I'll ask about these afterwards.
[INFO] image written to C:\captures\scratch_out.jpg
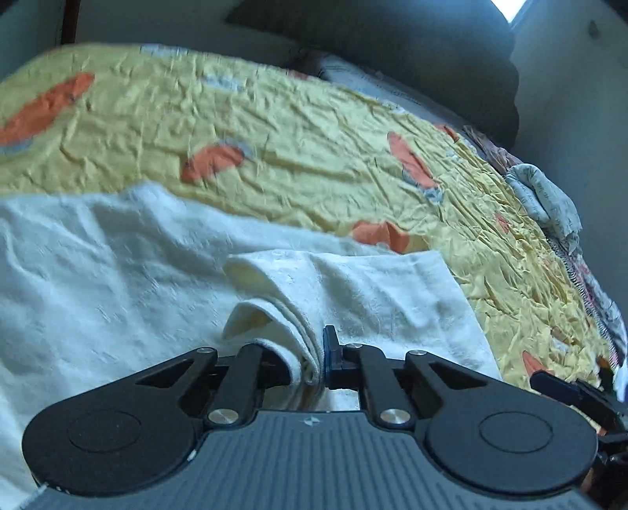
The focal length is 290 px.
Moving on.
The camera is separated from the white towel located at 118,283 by 15.5cm.
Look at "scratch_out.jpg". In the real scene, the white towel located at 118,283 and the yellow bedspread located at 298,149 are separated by 26.5cm, point to point.
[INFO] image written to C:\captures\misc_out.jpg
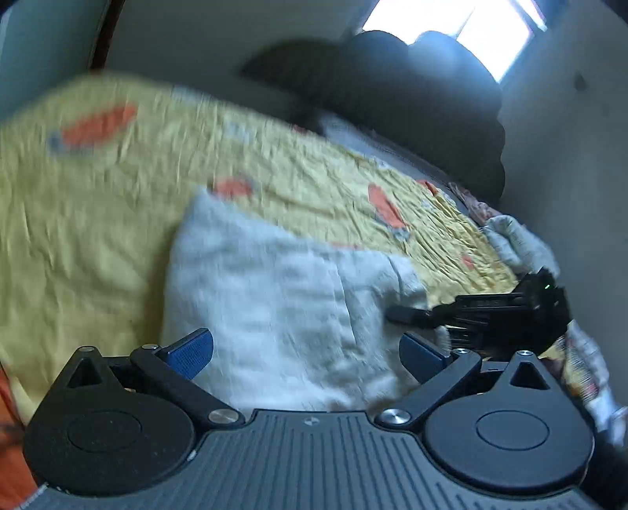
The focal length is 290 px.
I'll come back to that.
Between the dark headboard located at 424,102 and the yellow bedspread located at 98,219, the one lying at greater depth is the dark headboard.
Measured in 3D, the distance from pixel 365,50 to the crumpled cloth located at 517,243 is 113.0cm.
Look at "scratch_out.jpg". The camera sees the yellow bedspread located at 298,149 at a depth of 34.5cm.
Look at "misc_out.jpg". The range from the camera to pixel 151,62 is 98.3cm.
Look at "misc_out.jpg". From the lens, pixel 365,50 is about 113.5cm away.
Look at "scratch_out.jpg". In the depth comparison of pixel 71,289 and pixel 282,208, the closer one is pixel 71,289.
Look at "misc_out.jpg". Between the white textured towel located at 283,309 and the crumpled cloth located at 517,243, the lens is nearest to the white textured towel.
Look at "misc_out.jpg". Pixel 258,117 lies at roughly 67.4cm from the camera.
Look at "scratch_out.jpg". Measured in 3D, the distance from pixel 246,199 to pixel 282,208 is 3.4cm.
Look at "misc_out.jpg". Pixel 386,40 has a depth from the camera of 110.5cm.
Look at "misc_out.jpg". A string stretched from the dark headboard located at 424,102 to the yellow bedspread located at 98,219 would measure 165.0cm.
